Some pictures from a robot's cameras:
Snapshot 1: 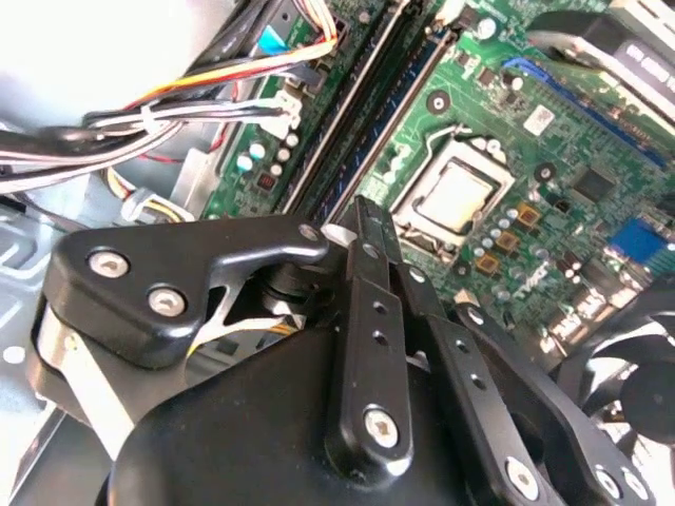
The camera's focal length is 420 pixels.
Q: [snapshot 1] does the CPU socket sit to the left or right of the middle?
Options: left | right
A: right
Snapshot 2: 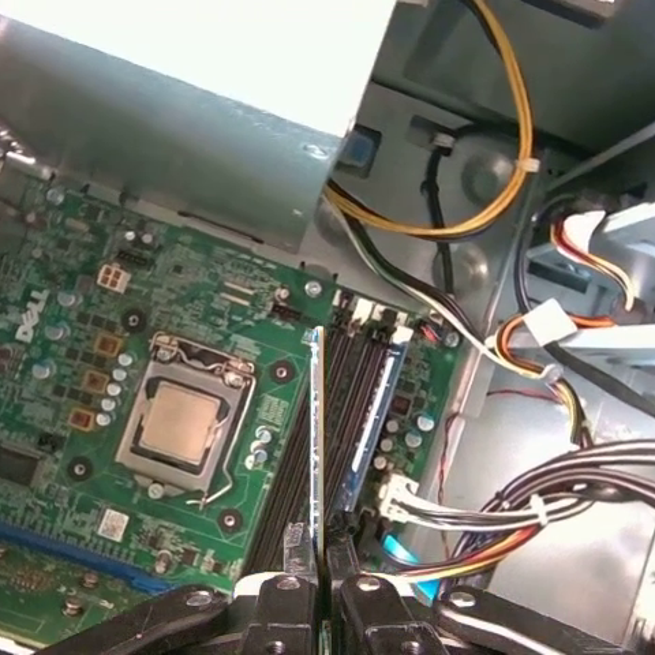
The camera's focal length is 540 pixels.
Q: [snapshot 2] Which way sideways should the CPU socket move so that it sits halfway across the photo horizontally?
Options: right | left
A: right
